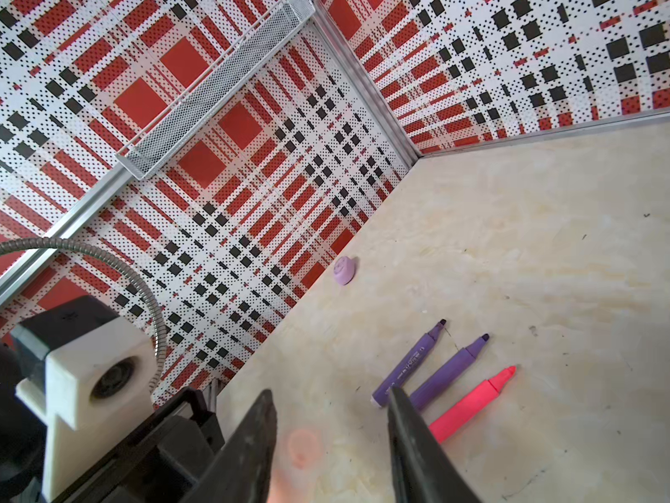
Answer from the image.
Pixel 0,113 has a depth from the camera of 0.462 m.
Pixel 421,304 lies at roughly 0.389 m from the camera.
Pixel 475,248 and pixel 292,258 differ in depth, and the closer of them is pixel 475,248.
